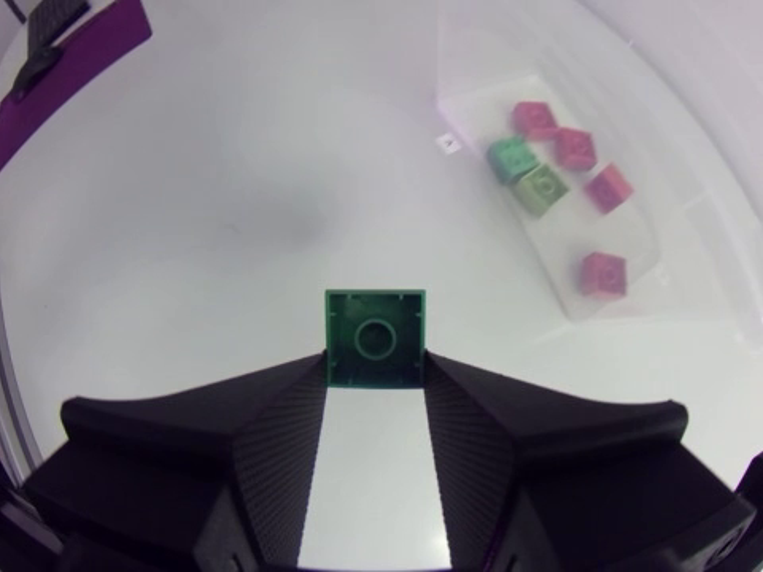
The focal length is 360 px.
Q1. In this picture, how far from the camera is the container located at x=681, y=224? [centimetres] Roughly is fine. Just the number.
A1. 11

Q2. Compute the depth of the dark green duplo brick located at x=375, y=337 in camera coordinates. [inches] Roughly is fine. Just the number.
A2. 4

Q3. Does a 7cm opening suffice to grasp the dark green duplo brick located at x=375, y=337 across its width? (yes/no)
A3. yes

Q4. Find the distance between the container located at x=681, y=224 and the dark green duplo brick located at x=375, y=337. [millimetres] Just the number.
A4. 126

